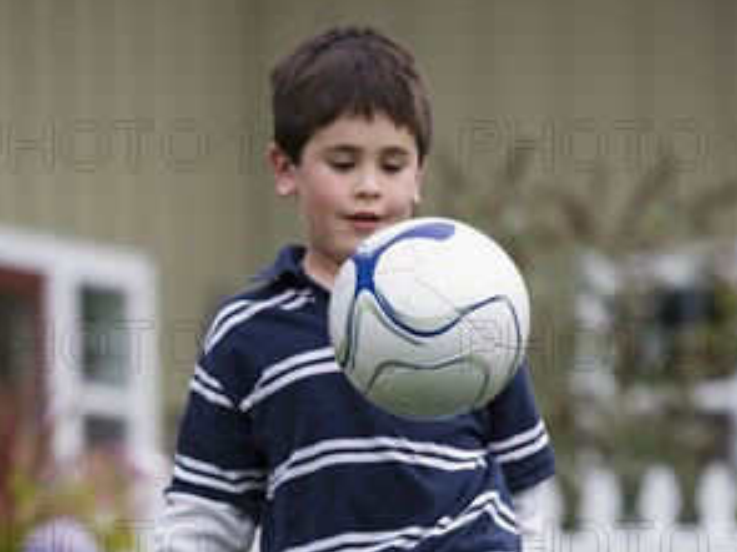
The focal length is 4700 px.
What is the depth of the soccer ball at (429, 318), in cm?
649.6
